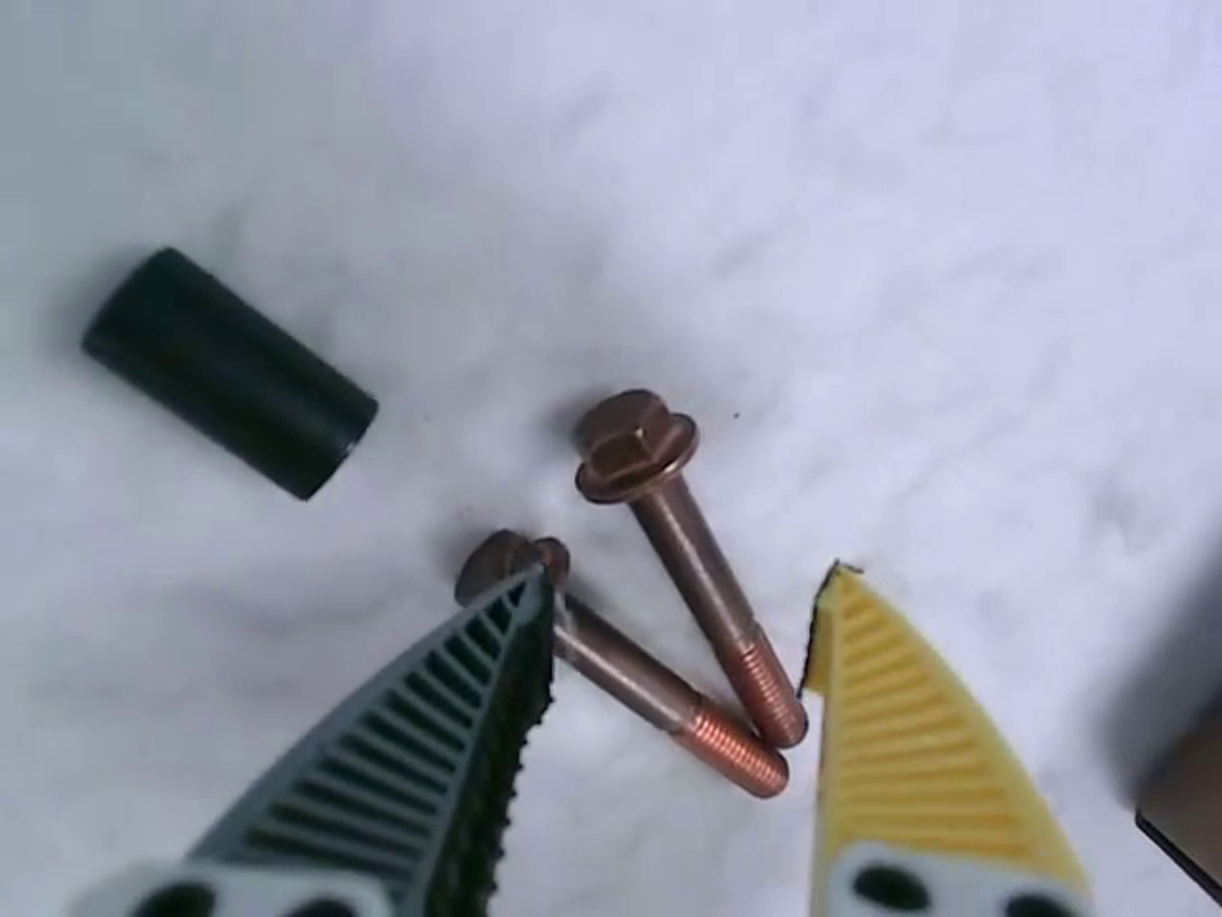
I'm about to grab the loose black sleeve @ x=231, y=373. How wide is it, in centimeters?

Approximately 1.7cm.

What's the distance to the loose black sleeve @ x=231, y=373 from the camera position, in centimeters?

I'd estimate 10.7cm.

